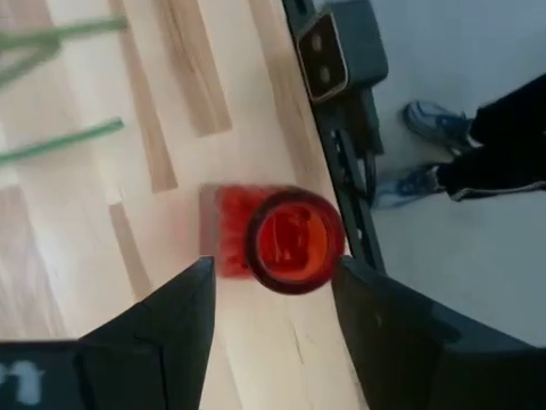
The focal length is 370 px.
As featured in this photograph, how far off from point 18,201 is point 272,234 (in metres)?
0.162

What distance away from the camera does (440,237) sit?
0.277m

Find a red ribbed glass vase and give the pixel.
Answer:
(294, 240)

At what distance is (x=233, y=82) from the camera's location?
0.237 metres

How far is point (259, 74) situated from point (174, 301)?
19.8 centimetres

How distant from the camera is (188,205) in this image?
0.750 feet

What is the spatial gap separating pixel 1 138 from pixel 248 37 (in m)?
0.163

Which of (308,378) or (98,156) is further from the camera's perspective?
(308,378)

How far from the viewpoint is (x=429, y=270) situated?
0.273 meters

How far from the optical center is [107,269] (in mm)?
216

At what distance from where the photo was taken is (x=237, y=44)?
23.8 centimetres

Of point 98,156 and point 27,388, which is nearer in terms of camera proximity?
point 27,388

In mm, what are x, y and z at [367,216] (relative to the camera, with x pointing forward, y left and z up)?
(259, -65, -8)

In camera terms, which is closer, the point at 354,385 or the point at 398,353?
the point at 398,353

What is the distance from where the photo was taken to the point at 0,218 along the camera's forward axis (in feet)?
0.659

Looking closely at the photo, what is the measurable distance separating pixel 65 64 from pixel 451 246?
0.941ft

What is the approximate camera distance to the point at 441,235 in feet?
0.908

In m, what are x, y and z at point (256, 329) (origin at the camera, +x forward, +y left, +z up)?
(0.240, 0.011, -0.081)
